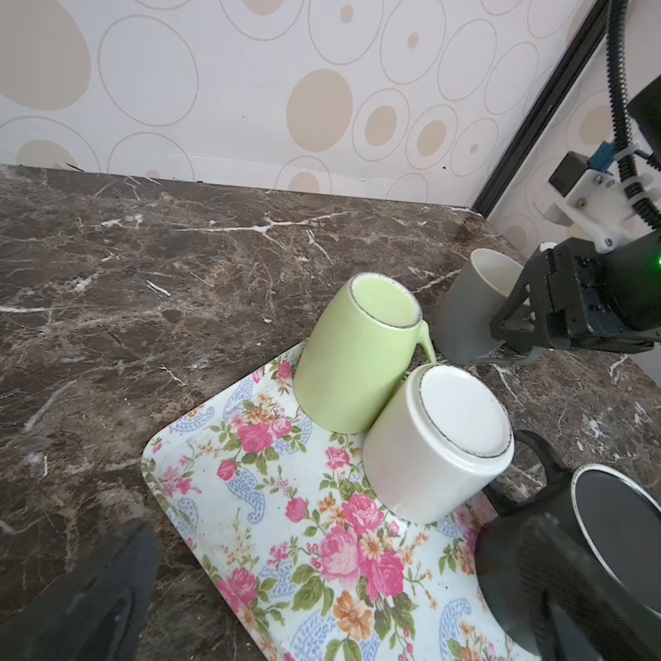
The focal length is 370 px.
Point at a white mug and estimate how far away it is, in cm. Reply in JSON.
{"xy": [437, 448], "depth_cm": 22.5}
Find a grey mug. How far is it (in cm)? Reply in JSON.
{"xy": [462, 304], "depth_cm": 37.3}
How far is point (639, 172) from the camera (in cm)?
26.1
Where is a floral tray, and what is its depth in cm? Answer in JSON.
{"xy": [341, 581], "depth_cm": 23.2}
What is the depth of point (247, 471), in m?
0.26
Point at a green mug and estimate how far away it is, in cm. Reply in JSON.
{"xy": [370, 329], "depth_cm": 24.3}
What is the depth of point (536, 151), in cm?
72.3
